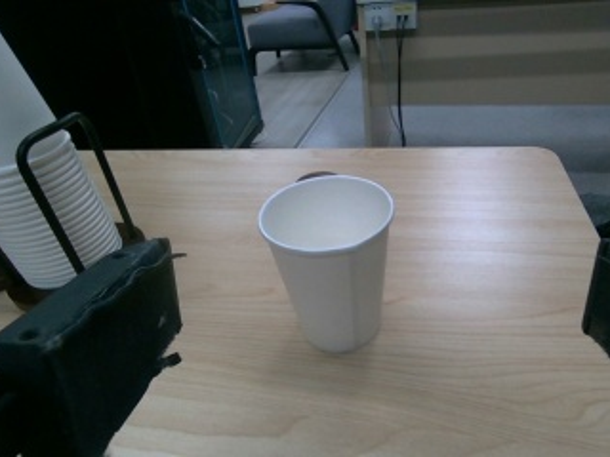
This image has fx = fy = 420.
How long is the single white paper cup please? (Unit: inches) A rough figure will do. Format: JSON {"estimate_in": 4}
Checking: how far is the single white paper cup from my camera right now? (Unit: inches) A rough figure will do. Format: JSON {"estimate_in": 8}
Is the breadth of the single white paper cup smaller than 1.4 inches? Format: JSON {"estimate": false}
